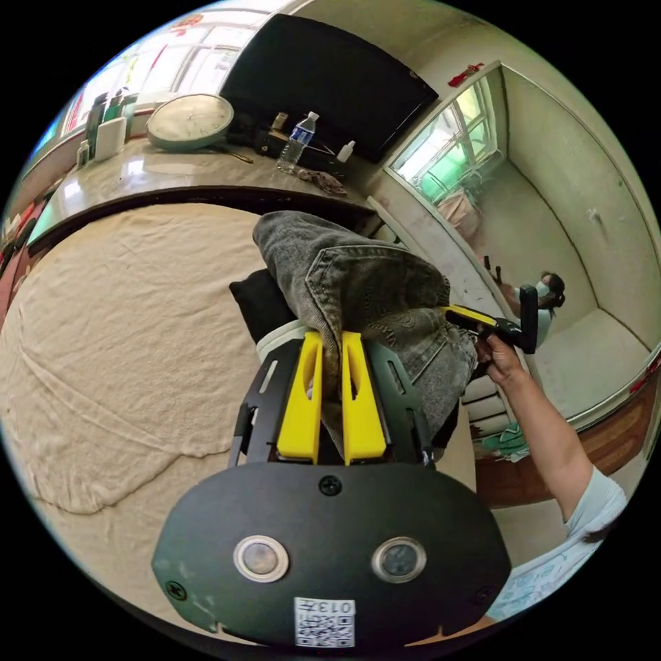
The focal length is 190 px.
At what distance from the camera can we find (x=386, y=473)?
49mm

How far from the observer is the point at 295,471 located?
0.049m

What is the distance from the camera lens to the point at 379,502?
0.042 metres

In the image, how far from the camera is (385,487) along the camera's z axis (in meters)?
0.046

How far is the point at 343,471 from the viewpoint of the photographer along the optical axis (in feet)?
0.165

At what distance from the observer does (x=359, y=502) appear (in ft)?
0.139

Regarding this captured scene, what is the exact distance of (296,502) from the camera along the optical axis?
0.042 metres

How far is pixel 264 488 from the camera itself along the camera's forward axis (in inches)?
1.74
